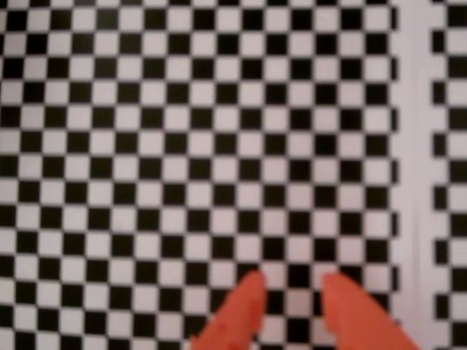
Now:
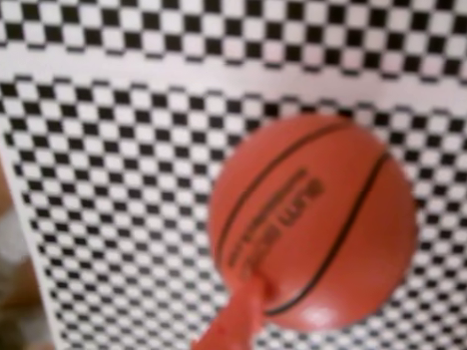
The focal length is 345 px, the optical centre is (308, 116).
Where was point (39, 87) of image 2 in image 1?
out of view
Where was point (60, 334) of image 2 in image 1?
out of view
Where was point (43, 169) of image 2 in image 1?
out of view
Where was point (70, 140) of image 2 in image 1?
out of view
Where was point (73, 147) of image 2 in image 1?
out of view
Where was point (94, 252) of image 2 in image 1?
out of view
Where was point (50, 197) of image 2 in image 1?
out of view
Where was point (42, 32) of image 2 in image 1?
out of view
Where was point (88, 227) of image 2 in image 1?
out of view
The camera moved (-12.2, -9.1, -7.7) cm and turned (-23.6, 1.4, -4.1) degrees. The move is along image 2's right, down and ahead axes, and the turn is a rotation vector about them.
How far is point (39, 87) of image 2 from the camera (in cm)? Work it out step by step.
Same point in image 1: out of view, so can't triangulate
Depth by eye ~ 12.1 cm
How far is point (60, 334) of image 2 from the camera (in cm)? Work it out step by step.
Same point in image 1: out of view, so can't triangulate
Depth by eye ~ 17.5 cm
